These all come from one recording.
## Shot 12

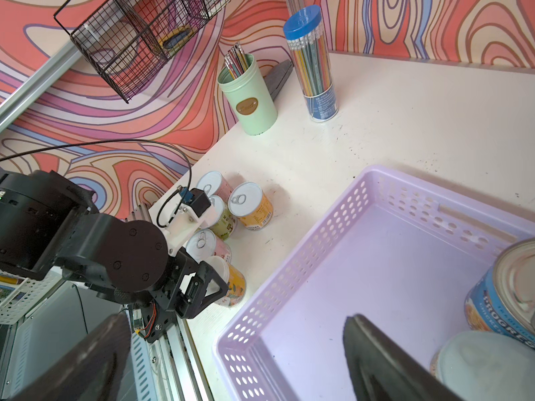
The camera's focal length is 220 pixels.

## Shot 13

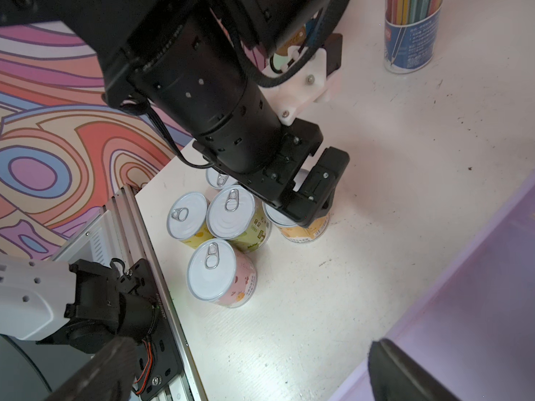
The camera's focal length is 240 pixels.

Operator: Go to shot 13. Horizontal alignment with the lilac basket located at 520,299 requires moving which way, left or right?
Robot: right
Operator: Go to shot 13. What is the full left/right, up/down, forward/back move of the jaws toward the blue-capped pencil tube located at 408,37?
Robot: 20.6 cm to the right, 14.3 cm up, 33.6 cm forward
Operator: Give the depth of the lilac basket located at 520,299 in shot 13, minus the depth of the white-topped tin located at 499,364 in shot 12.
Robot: 4.3 cm
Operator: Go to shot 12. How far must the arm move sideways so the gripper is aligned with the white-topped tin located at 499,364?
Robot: 21.0 cm to the right
